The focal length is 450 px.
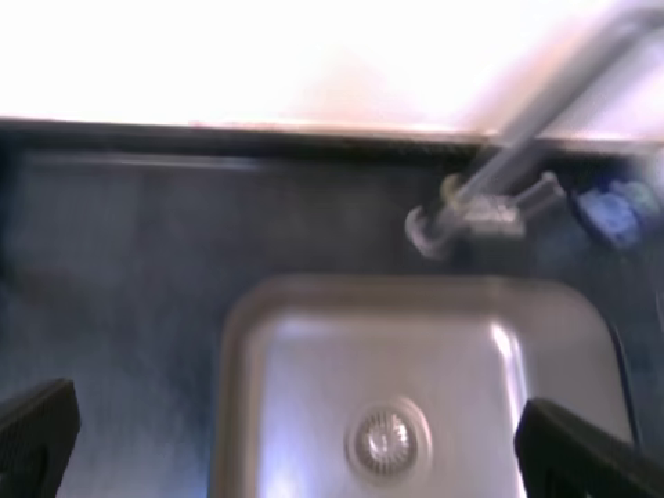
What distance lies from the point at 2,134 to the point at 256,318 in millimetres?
326

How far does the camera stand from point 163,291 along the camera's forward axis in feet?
1.485

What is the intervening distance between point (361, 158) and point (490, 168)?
0.173m

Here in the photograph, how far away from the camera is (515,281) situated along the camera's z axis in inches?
20.37

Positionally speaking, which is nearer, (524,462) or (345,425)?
(524,462)

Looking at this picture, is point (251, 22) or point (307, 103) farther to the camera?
point (307, 103)

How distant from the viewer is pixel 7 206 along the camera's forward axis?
45.2cm

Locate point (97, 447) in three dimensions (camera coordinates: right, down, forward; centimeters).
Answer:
(-21.7, 18.4, 40.0)

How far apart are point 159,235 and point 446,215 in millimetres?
292

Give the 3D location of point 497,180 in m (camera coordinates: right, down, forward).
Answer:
(0.137, -0.057, 0.388)

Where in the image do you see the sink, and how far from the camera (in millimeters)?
(411, 361), 476 millimeters

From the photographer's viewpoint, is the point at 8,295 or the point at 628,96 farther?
the point at 628,96

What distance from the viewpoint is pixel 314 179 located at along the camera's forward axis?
1.685ft

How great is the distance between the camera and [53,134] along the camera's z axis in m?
0.449

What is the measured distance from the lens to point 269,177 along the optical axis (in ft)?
1.659

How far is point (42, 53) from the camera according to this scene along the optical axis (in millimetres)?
364

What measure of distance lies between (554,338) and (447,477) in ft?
0.637

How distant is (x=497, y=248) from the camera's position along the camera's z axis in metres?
0.524
